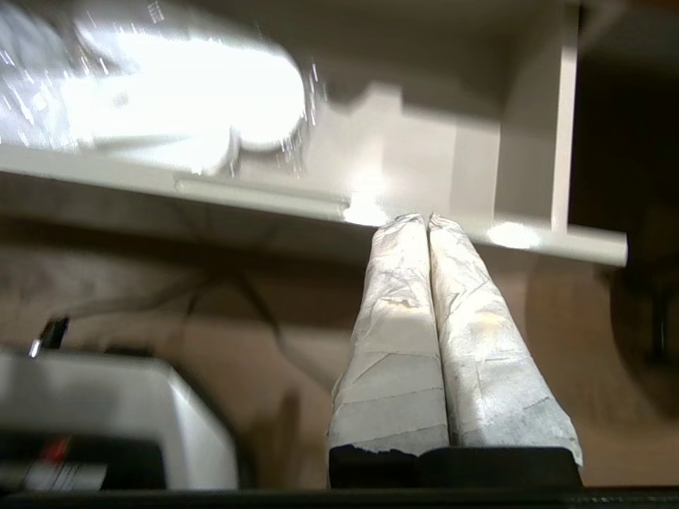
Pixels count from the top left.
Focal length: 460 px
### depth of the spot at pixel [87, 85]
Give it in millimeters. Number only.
499

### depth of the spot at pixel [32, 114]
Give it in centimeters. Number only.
49.5

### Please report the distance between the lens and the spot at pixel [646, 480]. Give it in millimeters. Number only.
917

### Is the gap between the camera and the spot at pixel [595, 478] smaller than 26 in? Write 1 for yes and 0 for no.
0

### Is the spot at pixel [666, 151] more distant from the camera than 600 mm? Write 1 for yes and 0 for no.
1

